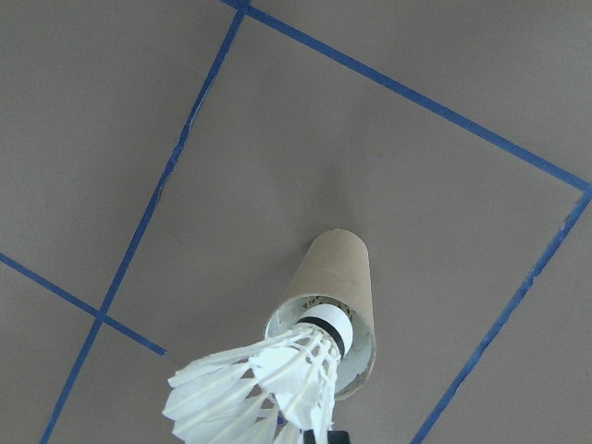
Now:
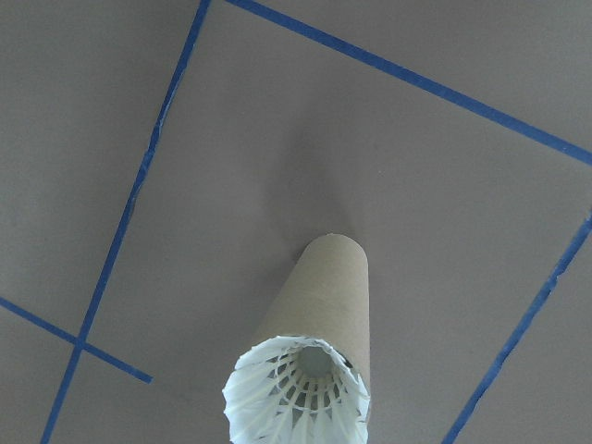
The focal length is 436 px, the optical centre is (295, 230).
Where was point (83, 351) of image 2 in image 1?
[103, 324]
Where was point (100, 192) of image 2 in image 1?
[130, 180]
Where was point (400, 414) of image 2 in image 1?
[389, 394]
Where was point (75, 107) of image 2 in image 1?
[113, 102]
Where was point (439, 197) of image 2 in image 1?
[434, 202]
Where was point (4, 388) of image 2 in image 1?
[25, 355]
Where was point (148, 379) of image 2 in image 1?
[162, 352]
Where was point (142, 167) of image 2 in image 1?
[171, 160]
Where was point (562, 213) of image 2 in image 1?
[540, 222]
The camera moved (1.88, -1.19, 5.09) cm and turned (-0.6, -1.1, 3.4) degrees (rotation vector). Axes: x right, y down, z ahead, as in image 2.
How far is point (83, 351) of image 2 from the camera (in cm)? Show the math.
Match in image 1: (103, 324)
Lens distortion: small
Without the rotation = (103, 324) rotated by (0.6, 1.1, -3.4) degrees = (119, 329)
Shift in x = 119 − 83 = 36 px
Pixels from centre = 119 − 295 = -176 px
Depth = (focal length × move right − pixels from centre × move ahead) ÷ shift = (436 × 1.88 − (-176) × 5.09) ÷ 36 = (819.68 − (-895.84)) ÷ 36 = 1715.52 ÷ 36 = 47.7 cm
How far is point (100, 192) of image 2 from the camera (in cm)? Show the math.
Match in image 1: (130, 180)
Lens distortion: small
Without the rotation = (130, 180) rotated by (0.6, 1.1, -3.4) degrees = (137, 185)
Shift in x = 137 − 100 = 37 px
Pixels from centre = 137 − 295 = -158 px
Depth = (focal length × move right − pixels from centre × move ahead) ÷ shift = (436 × 1.88 − (-158) × 5.09) ÷ 37 = (819.68 − (-804.22)) ÷ 37 = 1623.9 ÷ 37 = 43.9 cm
